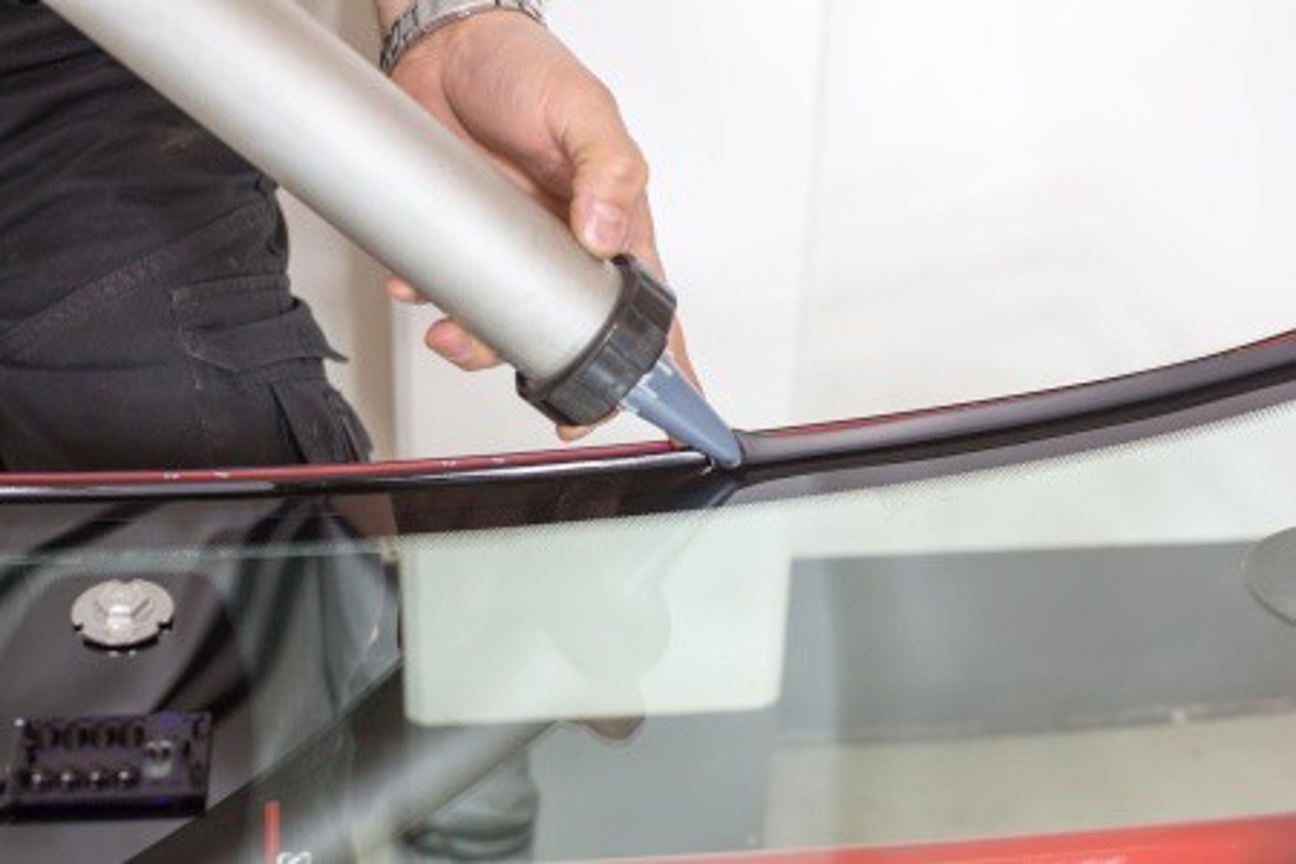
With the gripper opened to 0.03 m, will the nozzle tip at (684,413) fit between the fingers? Yep.
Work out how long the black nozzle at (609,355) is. Approximately 0.060 m.
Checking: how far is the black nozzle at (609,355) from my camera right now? Approximately 1.107 m.
